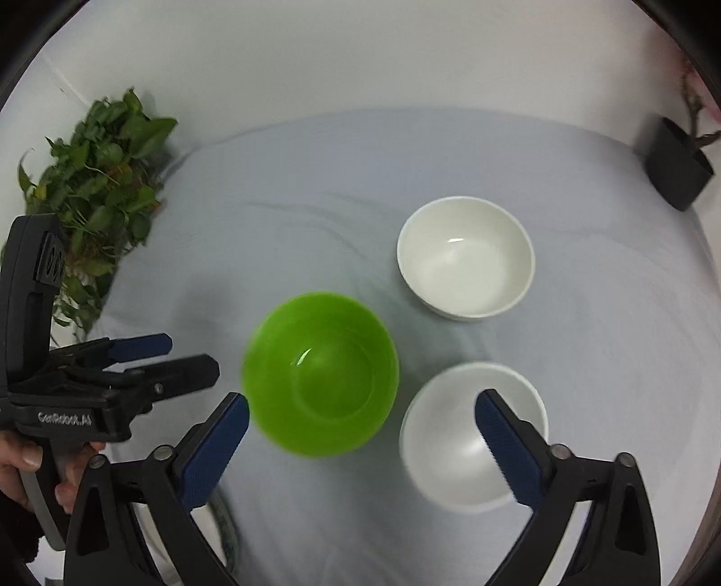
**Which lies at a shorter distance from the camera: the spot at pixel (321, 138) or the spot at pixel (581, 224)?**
spot at pixel (581, 224)

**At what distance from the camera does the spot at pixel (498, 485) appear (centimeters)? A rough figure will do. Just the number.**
17

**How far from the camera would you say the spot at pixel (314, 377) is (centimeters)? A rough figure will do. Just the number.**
27

